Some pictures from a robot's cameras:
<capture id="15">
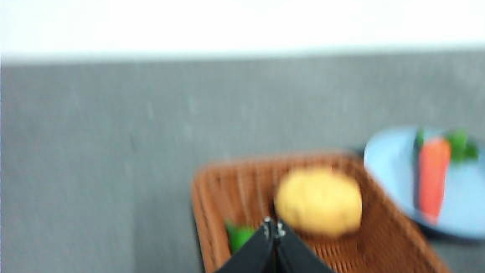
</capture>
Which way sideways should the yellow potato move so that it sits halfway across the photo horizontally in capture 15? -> left
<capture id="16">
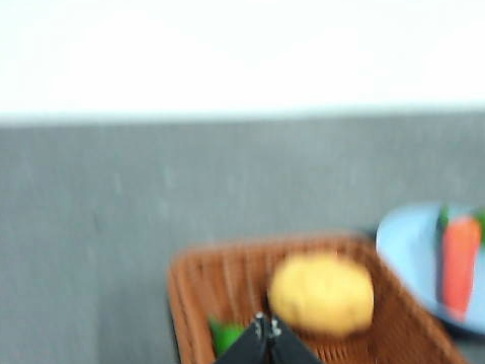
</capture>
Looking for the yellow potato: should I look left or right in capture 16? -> right
